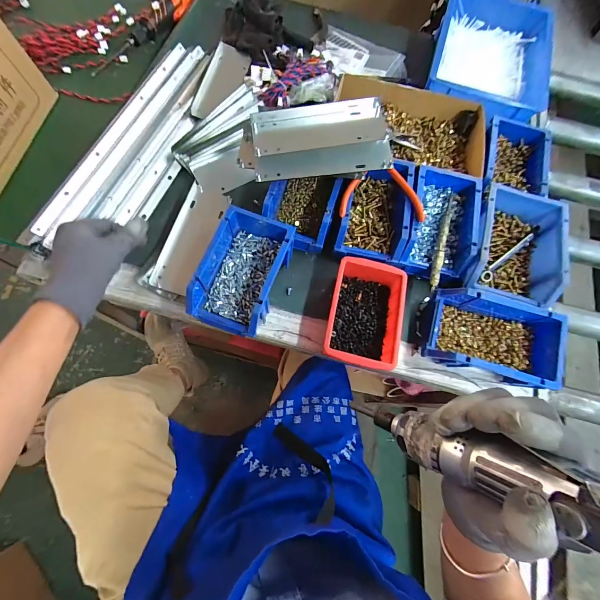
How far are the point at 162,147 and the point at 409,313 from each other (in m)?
0.493

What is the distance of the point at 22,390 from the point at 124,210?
0.301 metres

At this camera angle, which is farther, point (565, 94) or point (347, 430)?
point (565, 94)

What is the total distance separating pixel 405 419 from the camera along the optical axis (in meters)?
0.270

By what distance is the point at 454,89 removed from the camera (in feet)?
1.736

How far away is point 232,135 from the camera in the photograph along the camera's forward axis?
51.9cm

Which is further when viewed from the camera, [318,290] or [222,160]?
[222,160]

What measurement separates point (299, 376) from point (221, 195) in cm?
36.2

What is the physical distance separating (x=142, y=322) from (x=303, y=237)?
1.850ft

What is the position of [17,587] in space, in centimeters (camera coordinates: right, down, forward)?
(-76.8, 78.3, 81.2)

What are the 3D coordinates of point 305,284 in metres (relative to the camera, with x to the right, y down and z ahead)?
(0.009, -0.024, 0.468)

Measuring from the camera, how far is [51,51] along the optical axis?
65.1cm

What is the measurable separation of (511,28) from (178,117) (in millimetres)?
708

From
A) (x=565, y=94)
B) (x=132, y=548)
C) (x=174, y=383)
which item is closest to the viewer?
(x=132, y=548)

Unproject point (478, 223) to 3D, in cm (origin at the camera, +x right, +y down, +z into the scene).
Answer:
(26.4, -11.4, 44.3)

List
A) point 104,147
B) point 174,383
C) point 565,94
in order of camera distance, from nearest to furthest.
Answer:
point 104,147 < point 174,383 < point 565,94

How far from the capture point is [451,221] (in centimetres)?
48.5

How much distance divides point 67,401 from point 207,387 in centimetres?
73.8

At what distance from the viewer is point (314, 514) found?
1.335ft

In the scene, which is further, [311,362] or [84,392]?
[311,362]

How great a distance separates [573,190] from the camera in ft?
2.052

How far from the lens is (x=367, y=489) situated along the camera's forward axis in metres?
0.490

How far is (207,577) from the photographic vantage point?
34.9 cm
